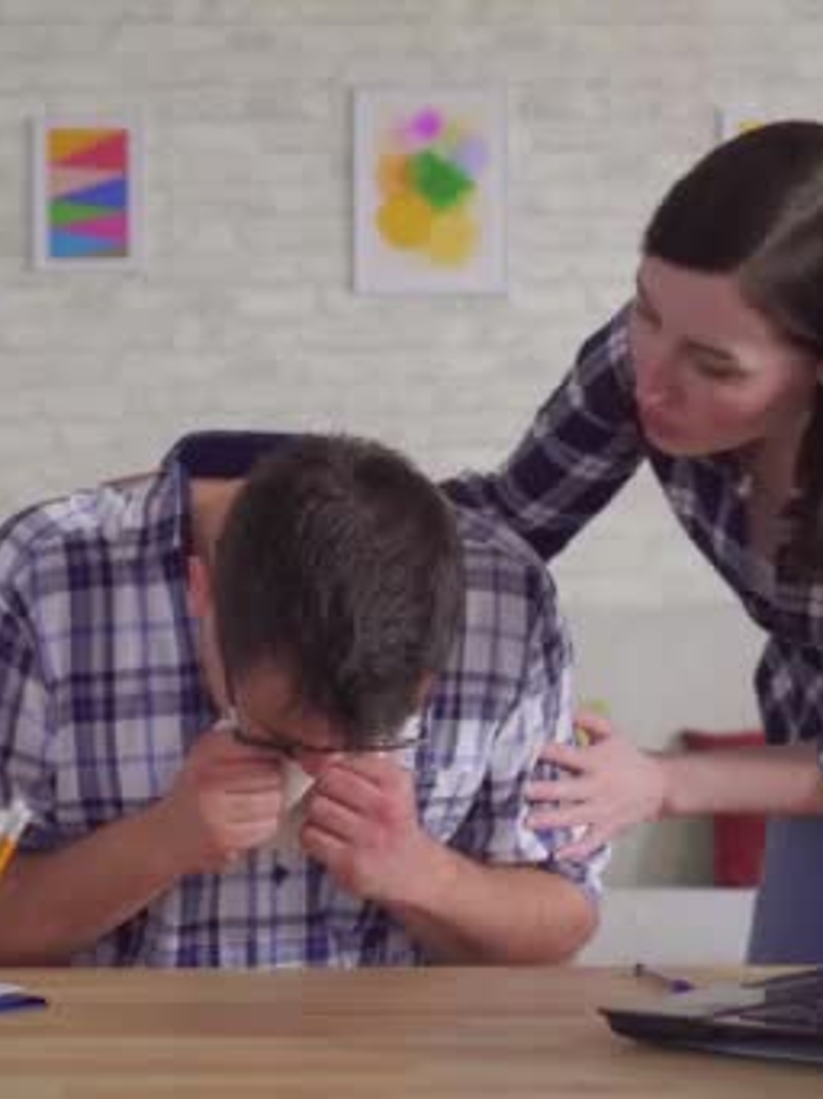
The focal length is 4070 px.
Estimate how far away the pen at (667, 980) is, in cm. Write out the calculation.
Edge pixels: (631, 966), (693, 990)
True size across the view: about 5.6 cm
Size in pixels = sqrt((693 - 631)^2 + (990 - 966)^2) = 66 px
Distance from the camera = focal length * true size / size in pixels = 4070 * 5.6 / 66 = 345.3 cm
